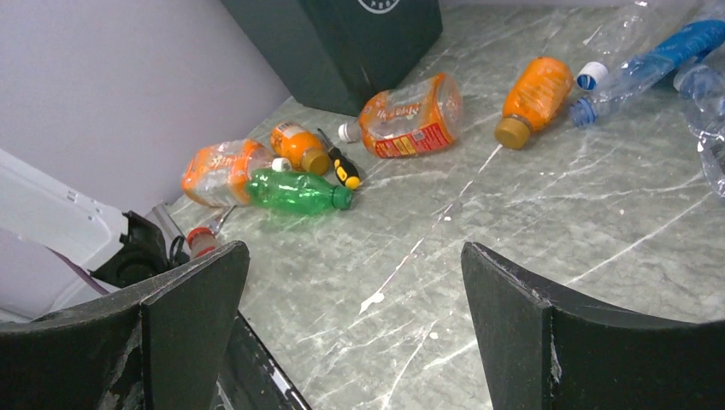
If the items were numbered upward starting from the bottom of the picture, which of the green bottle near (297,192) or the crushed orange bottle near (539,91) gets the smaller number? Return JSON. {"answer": "the green bottle"}
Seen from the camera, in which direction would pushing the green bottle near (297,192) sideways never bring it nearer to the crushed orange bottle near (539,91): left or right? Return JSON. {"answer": "left"}
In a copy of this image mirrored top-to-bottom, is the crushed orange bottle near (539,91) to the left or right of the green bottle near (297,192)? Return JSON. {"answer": "right"}
